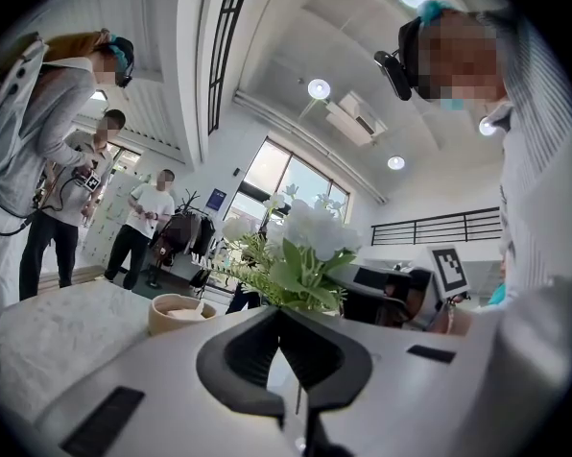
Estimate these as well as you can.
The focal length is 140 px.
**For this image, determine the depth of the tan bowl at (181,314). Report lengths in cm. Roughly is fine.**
31 cm or so.

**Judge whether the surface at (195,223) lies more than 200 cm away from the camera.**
Yes

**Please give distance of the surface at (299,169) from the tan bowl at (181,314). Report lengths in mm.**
Just about 4713 mm.

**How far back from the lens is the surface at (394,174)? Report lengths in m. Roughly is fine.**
It's roughly 4.93 m from the lens.

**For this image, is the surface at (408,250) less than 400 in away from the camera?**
Yes

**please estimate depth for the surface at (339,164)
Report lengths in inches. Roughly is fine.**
Maybe 175 in.

